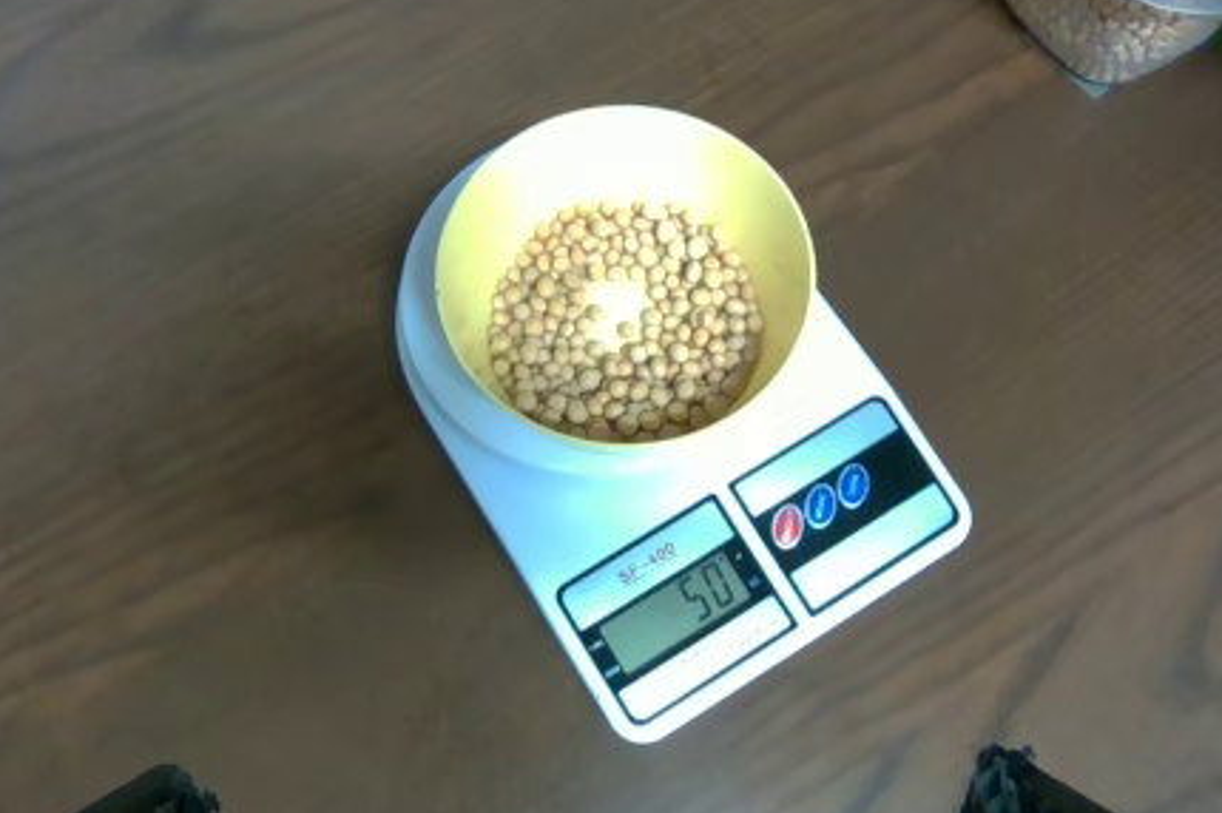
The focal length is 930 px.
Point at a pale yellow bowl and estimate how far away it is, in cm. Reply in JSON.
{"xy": [620, 152], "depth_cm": 31.5}
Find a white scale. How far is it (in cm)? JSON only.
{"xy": [694, 561], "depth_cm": 32.6}
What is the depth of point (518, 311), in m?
0.322
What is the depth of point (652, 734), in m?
0.314
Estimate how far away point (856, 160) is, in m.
0.394
